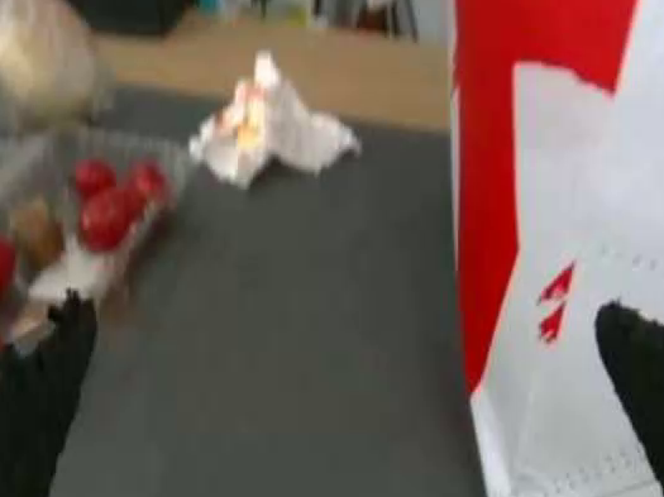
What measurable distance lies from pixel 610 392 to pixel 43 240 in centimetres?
28.7

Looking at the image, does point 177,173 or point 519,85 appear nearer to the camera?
point 519,85

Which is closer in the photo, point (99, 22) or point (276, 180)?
point (276, 180)

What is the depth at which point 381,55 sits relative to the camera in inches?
29.12

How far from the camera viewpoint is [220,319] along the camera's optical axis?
33.2 cm

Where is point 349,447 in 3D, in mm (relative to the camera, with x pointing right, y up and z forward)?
(8, -68, 274)

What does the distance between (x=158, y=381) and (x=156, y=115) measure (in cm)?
28.2

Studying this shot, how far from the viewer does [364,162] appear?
1.650 feet

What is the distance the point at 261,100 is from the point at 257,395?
0.234 metres

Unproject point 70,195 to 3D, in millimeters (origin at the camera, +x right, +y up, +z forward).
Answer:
(-177, 27, 410)

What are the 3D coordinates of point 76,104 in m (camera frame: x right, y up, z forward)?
(-0.198, 0.083, 0.474)

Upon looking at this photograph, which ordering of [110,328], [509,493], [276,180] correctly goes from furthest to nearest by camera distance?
[276,180] → [110,328] → [509,493]

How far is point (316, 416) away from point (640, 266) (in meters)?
0.148

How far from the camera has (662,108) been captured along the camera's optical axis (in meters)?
0.186

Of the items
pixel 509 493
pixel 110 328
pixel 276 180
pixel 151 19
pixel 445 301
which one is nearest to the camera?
pixel 509 493

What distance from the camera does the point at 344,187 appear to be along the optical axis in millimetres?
464

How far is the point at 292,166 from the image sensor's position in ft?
1.571

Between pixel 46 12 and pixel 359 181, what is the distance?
250mm

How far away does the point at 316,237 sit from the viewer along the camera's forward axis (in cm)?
40.7

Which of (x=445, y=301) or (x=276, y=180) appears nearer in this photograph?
(x=445, y=301)

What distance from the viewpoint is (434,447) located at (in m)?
0.280

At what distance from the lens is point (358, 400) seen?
0.297 meters

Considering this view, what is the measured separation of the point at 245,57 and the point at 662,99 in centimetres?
54.5
